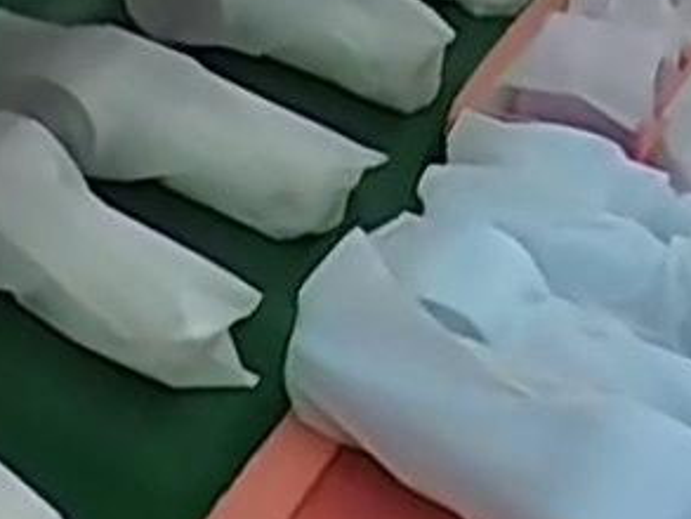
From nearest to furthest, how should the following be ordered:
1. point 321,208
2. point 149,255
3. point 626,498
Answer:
point 626,498 → point 149,255 → point 321,208

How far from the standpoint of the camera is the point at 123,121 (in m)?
0.685

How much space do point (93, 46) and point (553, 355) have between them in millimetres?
268

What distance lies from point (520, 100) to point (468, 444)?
22.6 cm

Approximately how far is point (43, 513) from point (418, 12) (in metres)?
0.353

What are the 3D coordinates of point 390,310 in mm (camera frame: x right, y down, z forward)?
(15, 17, 537)

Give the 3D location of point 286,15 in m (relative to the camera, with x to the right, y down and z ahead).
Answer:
(-0.030, -0.123, 0.779)

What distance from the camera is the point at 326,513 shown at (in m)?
0.540

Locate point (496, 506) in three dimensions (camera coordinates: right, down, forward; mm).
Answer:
(50, 82, 523)

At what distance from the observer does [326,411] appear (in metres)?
0.549

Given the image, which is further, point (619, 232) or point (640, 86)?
point (640, 86)

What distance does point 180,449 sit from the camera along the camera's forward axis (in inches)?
24.57

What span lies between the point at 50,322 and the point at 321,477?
141mm

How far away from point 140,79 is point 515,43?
17.5 cm

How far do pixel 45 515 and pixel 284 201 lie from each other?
235 millimetres

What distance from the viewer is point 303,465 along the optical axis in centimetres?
55.8

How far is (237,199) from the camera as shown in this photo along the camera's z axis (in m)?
0.698

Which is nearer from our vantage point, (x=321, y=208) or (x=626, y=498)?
(x=626, y=498)

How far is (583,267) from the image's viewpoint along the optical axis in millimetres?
606

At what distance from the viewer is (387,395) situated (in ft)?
1.750

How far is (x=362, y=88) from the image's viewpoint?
0.784 metres

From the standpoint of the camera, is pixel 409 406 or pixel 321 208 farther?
pixel 321 208

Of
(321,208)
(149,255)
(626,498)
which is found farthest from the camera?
(321,208)
